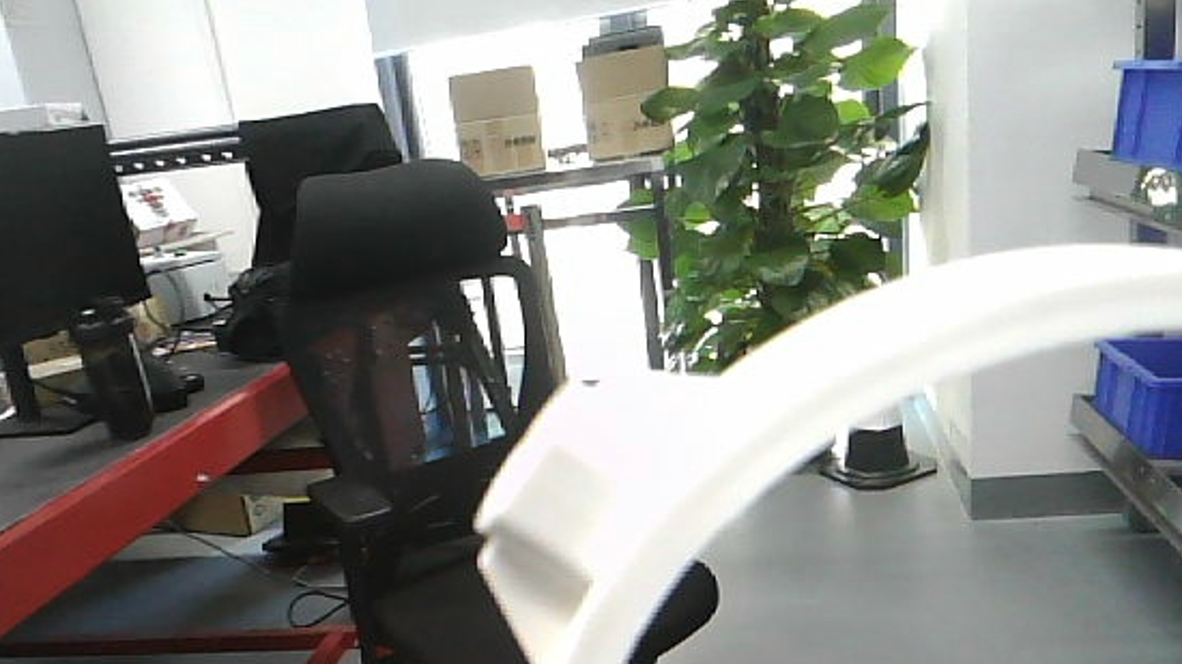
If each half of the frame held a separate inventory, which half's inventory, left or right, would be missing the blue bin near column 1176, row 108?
Left.

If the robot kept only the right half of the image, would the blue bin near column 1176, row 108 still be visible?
Yes.

